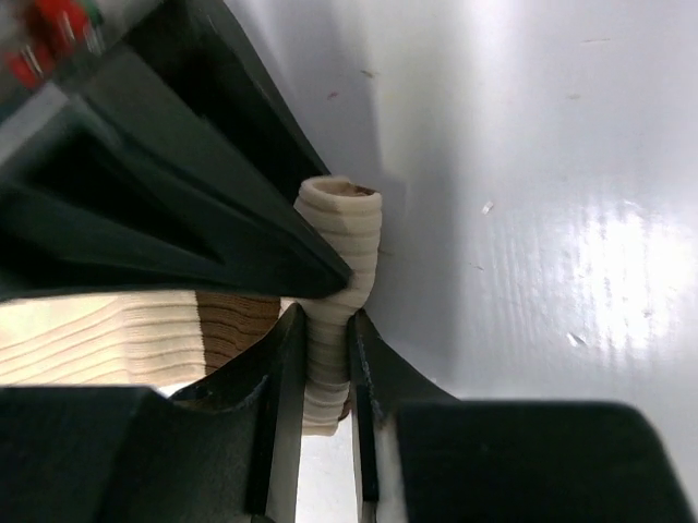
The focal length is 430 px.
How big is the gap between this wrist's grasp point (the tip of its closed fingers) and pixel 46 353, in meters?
0.161

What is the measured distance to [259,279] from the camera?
114 millimetres

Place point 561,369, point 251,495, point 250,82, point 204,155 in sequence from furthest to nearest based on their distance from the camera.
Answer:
1. point 561,369
2. point 250,82
3. point 204,155
4. point 251,495

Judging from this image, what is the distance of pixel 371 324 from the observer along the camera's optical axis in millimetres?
123

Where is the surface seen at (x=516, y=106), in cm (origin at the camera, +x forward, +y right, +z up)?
(12.8, 5.1, 4.8)

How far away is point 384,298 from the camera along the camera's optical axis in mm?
152

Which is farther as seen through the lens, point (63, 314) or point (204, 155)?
point (63, 314)

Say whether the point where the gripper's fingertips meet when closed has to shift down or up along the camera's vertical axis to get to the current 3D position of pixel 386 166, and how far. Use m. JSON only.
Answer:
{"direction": "up", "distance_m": 0.051}

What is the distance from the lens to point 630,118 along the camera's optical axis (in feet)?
0.393

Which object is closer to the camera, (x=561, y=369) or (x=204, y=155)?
(x=204, y=155)

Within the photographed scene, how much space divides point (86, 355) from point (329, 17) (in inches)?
7.28

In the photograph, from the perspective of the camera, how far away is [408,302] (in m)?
0.149

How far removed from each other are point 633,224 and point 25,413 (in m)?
0.144

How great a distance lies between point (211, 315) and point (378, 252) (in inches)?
2.94

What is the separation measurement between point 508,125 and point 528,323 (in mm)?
63

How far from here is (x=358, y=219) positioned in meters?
0.124

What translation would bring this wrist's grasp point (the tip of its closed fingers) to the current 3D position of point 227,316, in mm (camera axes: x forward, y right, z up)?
(22, -42, -3)

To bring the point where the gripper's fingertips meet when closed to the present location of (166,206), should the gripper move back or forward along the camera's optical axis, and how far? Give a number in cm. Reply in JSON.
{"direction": "back", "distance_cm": 5.4}

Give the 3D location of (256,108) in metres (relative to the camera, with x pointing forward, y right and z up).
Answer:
(0.118, -0.025, 0.043)

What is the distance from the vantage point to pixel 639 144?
0.120 m

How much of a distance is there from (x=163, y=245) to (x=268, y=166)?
4.2 centimetres

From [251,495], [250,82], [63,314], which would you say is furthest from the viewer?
[63,314]

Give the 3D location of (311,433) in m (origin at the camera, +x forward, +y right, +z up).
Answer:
(0.148, -0.013, -0.059)

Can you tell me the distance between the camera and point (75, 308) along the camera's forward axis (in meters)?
0.200

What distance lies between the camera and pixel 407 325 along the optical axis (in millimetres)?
151

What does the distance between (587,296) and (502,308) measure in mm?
25
